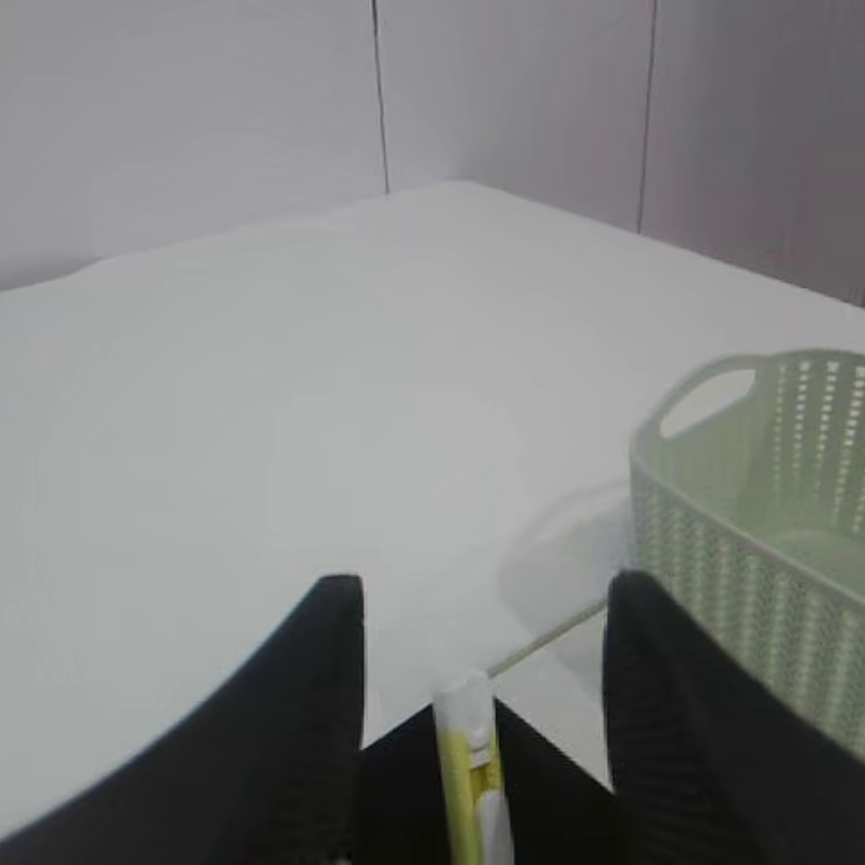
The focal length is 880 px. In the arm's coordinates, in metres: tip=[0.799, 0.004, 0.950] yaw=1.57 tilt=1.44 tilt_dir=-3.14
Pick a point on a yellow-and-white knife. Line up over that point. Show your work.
Yellow-and-white knife: pixel (471, 777)
Going straight down, the gripper lands: below the picture
Gap right in the picture ~ -0.001 m
Gap up in the picture ~ 0.052 m
Picture right, in the arm's axes = (cos(yaw), sin(yaw)) = (cos(1.57), sin(1.57)) = (0.001, 1.000)
Picture up, in the arm's axes = (-sin(yaw), cos(yaw)) = (-1.000, 0.001)
Move = gap right * picture right + gap up * picture up = -0.001 * (0.001, 1.000) + 0.052 * (-1.000, 0.001) = (-0.052, -0.001) m
Goal = tip + move = (0.799, 0.004) + (-0.052, -0.001) = (0.747, 0.003) m
Distance to move = sqrt((-0.052)**2 + (-0.001)**2) = 0.052 m
Lined up before moving (within 0.02 m)? 0.052 >= 0.02, so no
